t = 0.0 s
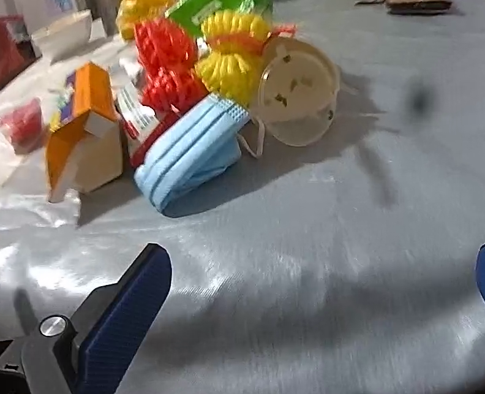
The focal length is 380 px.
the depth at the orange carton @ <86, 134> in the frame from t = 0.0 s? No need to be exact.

9 inches

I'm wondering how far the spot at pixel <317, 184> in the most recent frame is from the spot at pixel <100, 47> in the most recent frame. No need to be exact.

20 inches

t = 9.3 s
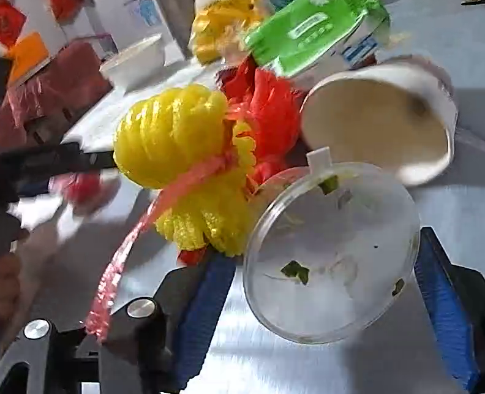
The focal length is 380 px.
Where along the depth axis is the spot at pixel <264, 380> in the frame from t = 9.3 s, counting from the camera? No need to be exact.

5 inches

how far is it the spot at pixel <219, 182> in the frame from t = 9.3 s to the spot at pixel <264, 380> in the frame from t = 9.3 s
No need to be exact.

3 inches

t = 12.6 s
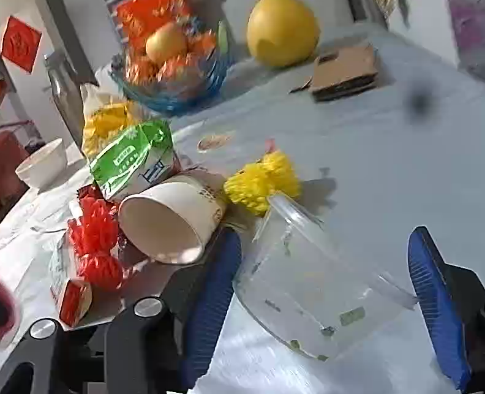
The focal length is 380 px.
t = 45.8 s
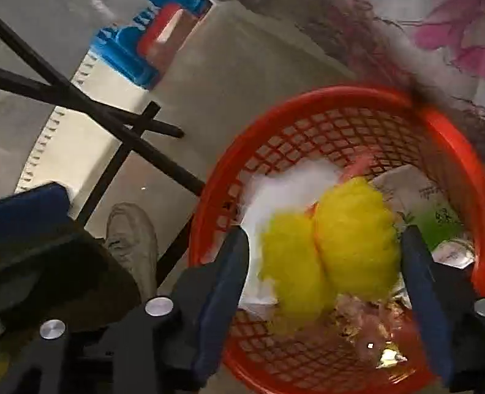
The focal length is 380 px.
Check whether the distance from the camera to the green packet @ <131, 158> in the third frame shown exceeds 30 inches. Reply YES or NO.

NO

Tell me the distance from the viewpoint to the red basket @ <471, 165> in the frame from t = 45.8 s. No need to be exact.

7 inches

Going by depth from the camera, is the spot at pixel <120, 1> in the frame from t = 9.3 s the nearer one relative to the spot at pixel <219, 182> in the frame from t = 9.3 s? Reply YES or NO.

NO

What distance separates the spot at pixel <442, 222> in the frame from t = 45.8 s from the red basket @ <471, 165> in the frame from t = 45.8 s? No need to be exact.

3 inches

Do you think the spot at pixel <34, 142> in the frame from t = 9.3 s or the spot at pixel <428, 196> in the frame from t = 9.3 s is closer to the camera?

The spot at pixel <428, 196> in the frame from t = 9.3 s

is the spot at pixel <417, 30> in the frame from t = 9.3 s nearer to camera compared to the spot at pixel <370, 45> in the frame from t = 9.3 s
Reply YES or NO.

NO

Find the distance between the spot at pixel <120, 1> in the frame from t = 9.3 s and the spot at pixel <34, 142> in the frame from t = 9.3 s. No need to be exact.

52 inches

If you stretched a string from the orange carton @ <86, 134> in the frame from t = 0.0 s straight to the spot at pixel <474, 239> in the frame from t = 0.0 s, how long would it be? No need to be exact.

9 inches

